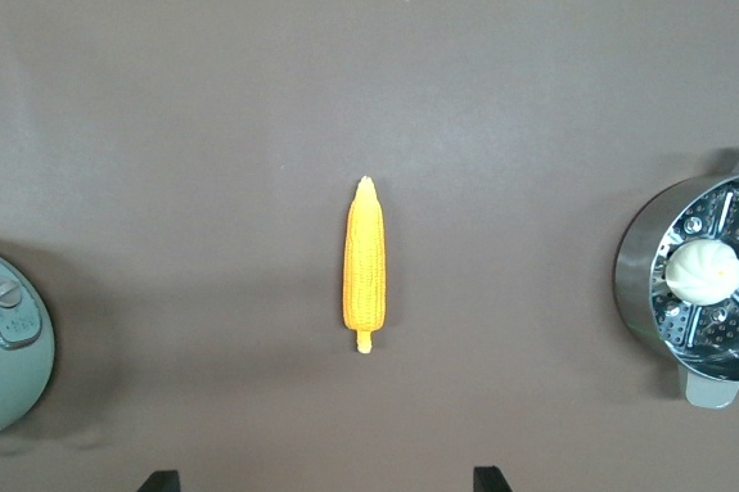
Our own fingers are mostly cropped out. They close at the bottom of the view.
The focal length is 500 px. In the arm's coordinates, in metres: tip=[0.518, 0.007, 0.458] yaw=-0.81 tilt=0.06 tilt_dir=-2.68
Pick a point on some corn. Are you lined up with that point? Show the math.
Corn: at (363, 294)
Going straight down, the gripper lands at: (355, 282)
Error right in the image ≈ 0.010 m
Error up in the image ≈ -0.015 m
Image right, in the arm's axes = (cos(yaw), sin(yaw)) = (cos(-0.81), sin(-0.81)) = (0.689, -0.724)
Image up, in the arm's axes = (-sin(yaw), cos(yaw)) = (0.724, 0.689)
Move = error right · image right + error up · image up = 0.010 · (0.689, -0.724) + (-0.015) · (0.724, 0.689) = (-0.004, -0.018) m
Target = tip + move = (0.518, 0.007) + (-0.004, -0.018) = (0.514, -0.011) m
Length of the move = √((-0.004)² + (-0.018)²) = 0.018 m
Lined up (within 0.02 m)? 0.018 < 0.02, so yes
